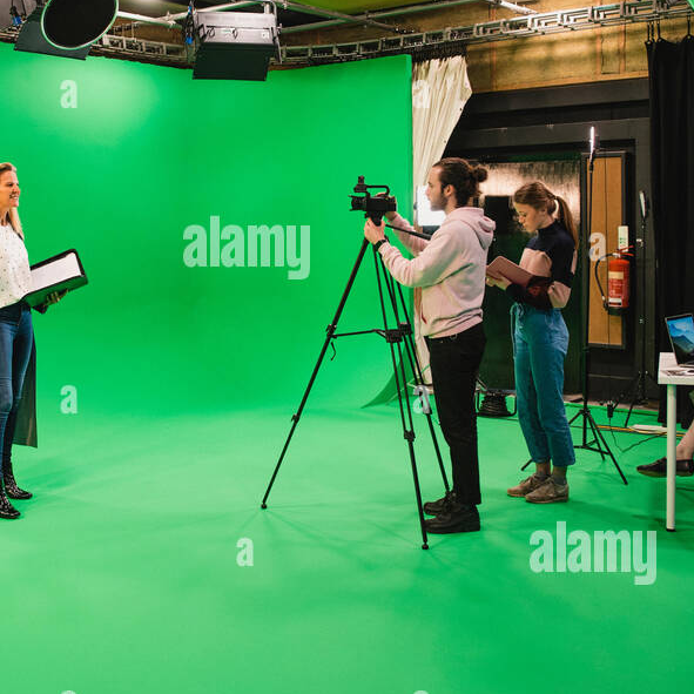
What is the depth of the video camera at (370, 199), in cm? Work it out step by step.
Edge pixels: (352, 190), (395, 210)
Real size ~ 20.4 cm
Size in pixels = sqrt((395 - 352)**2 + (210 - 190)**2) = 47 px
Focal length ~ 950 px
Distance = focal length * real size / size in pixels = 950 * 20.4 / 47 = 412.3 cm
